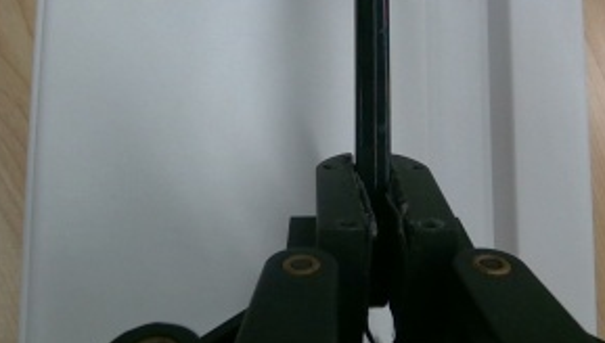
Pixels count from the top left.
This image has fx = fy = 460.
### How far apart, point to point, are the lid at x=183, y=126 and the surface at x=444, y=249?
103mm

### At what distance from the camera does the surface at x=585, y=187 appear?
185mm

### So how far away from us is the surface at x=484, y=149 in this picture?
178mm

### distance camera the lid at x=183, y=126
154mm

